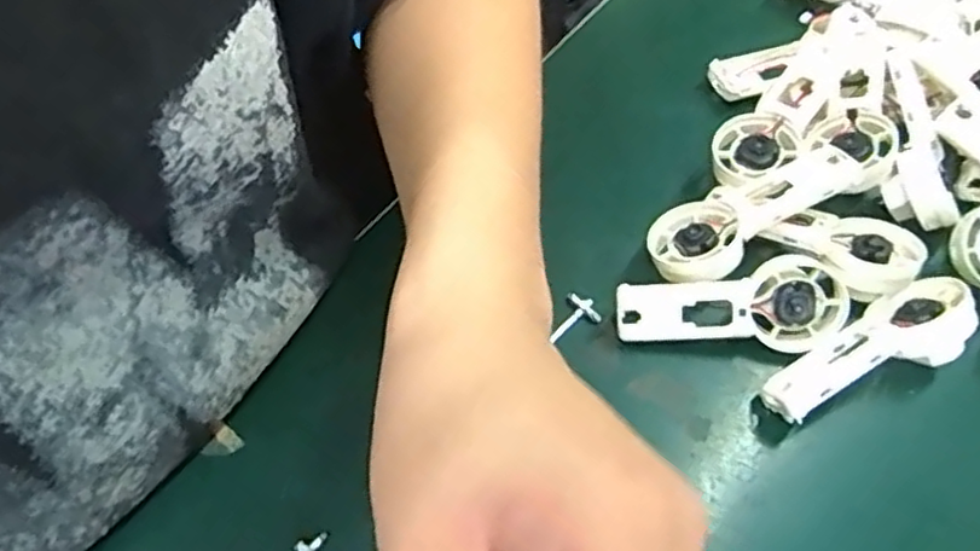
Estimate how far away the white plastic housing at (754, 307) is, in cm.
32.0
